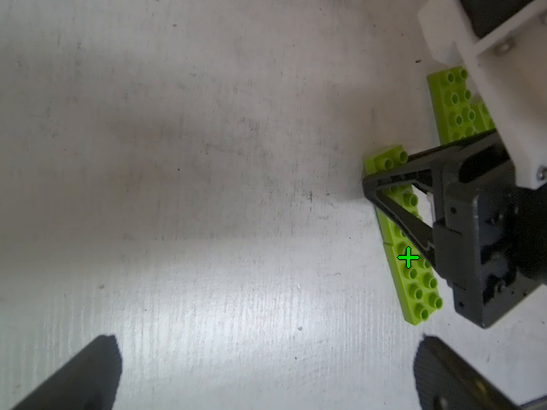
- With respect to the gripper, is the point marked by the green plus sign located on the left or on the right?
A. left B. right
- B.
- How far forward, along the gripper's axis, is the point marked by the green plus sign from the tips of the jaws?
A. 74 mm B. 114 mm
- B.
